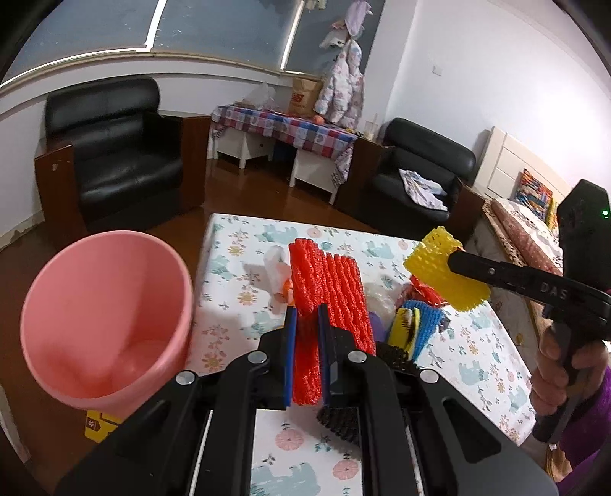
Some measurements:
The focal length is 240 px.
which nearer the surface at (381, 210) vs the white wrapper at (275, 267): The white wrapper at (275, 267).
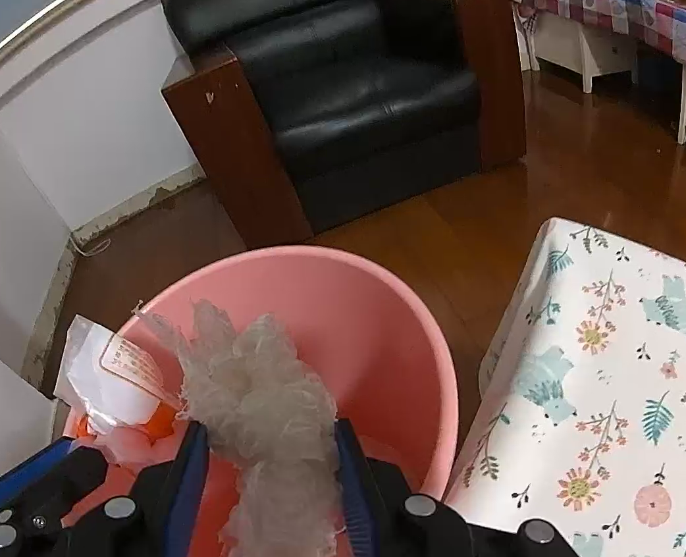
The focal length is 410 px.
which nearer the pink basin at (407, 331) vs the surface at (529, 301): The pink basin at (407, 331).
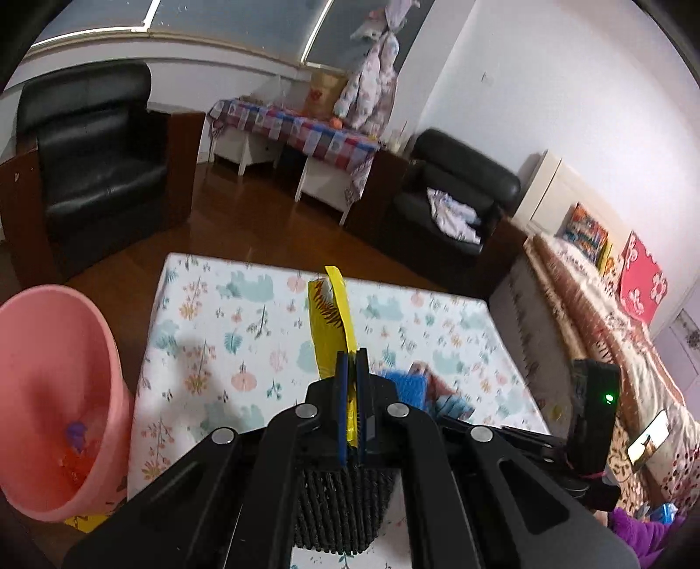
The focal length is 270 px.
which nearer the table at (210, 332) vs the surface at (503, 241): The table at (210, 332).
